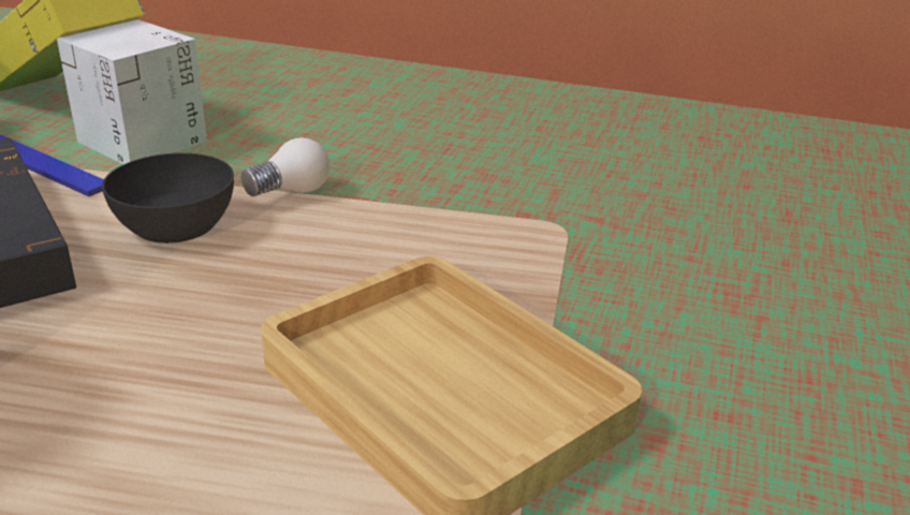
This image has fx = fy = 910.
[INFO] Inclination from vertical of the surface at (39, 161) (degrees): 89
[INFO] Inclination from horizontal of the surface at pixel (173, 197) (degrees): 1
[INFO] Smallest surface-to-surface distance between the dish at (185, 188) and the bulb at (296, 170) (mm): 7
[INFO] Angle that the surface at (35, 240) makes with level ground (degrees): 0
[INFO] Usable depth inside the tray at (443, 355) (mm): 9
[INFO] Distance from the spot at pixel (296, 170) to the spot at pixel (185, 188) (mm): 54
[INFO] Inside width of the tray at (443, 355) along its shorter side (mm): 72
